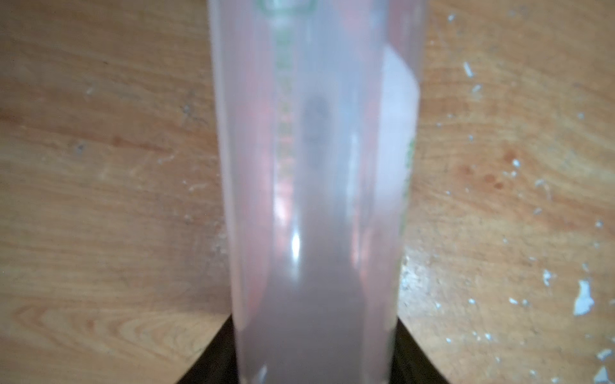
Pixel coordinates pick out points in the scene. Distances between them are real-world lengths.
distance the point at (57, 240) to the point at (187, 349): 7 cm
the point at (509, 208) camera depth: 9 cm
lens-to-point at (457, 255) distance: 10 cm
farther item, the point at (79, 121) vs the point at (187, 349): the point at (187, 349)
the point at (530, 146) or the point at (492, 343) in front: the point at (530, 146)
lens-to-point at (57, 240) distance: 9 cm
